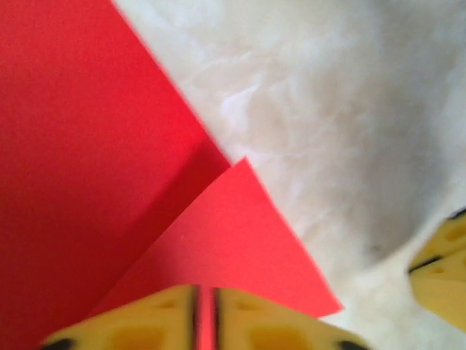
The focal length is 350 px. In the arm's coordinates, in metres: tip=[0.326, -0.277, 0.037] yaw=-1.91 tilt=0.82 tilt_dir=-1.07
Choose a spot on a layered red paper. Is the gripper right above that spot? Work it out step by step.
Layered red paper: at (81, 195)
Going straight down, the gripper lands at: (165, 290)
Error right in the image ~ -0.028 m
Error up in the image ~ 0.029 m
Image right, in the arm's axes = (cos(yaw), sin(yaw)) = (cos(-1.91), sin(-1.91)) = (-0.333, -0.943)
Image up, in the arm's axes = (-sin(yaw), cos(yaw)) = (0.943, -0.333)
Move = error right * image right + error up * image up = -0.028 * (-0.333, -0.943) + 0.029 * (0.943, -0.333) = (0.037, 0.017) m
Target = tip + move = (0.326, -0.277) + (0.037, 0.017) = (0.363, -0.260) m
Distance to move = sqrt(0.037**2 + 0.017**2) = 0.041 m
Lined up (within 0.02 m)? 0.041 >= 0.02, so no
